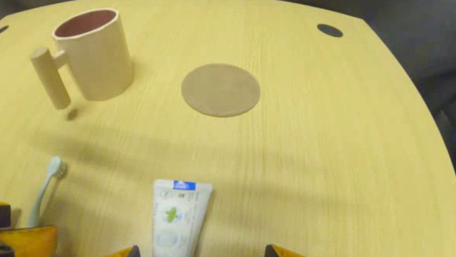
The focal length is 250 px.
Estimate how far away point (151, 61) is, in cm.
32.6
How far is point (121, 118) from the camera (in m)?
0.267
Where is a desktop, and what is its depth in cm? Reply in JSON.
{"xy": [344, 167], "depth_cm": 23.0}
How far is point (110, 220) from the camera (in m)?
0.199
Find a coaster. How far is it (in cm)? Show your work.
Pixel: (221, 89)
Opposite edges: (181, 90), (260, 90)
Span in pixels = 260 - 181 = 79 px
Real span ~ 9.5 cm
Distance from the camera = focal length * real span / span in pixels = 250 * 9.5 / 79 = 30.1 cm
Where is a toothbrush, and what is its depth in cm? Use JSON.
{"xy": [46, 186], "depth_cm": 20.4}
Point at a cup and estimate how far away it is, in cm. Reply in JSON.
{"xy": [92, 55], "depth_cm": 22.5}
